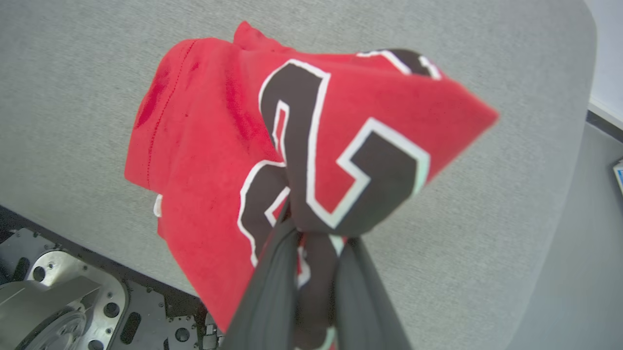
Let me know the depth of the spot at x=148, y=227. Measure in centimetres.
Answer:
21.7 cm
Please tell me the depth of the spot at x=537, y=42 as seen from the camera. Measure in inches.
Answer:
9.9 in
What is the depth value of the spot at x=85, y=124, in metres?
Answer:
0.207 m
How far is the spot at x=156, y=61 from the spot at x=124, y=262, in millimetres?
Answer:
191 mm
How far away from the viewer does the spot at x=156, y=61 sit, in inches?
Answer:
8.2 in
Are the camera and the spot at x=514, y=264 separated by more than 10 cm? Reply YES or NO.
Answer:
YES
